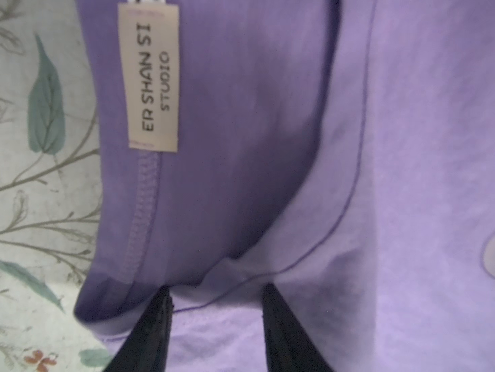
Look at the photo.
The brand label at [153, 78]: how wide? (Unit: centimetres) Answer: That'd be about 1.7 cm.
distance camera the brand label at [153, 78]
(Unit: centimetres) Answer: The brand label at [153, 78] sits about 7.1 cm away.
